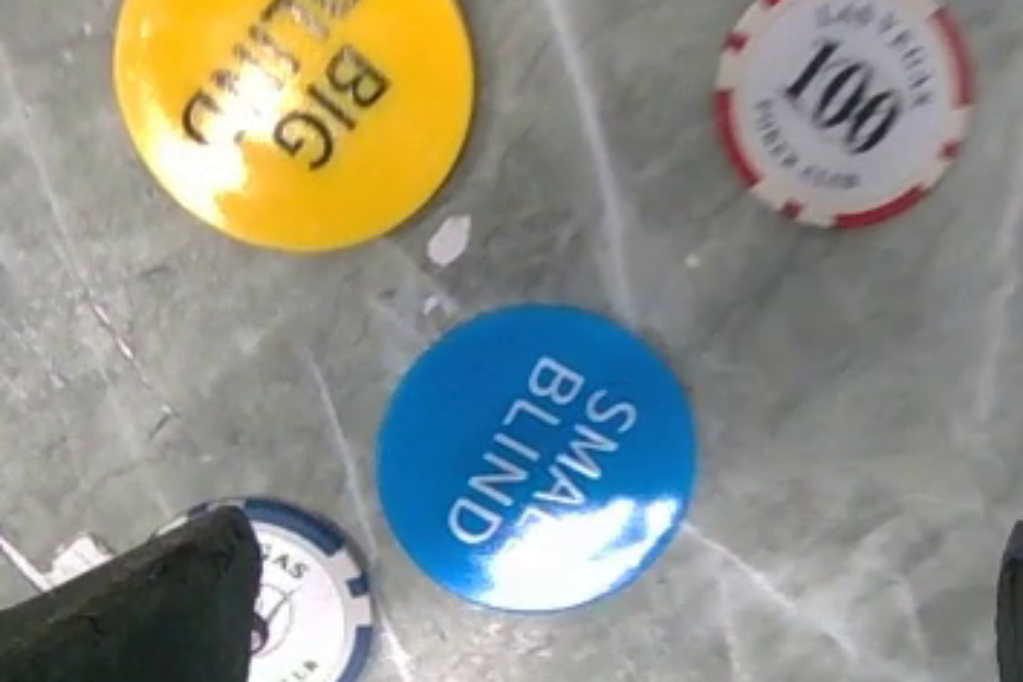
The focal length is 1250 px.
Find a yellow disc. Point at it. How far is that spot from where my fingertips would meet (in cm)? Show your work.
Where the fingertips would meet: pixel (624, 539), depth ≈ 14.9 cm
Yellow disc: pixel (293, 24), depth ≈ 17.6 cm
Ahead = object depth - fingertip depth = 17.6 - 14.9 = 2.7 cm
Right of the fingertips ≈ -4.8 cm
Down from the fingertips ≈ -6.9 cm
Straight-line distance = √(ahead² + right² + down²) = √(2.7² + (-4.8)² + (-6.9)²) = 8.8 cm
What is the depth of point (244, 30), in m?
0.175
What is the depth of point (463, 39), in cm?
18.0
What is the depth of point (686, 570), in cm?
21.1
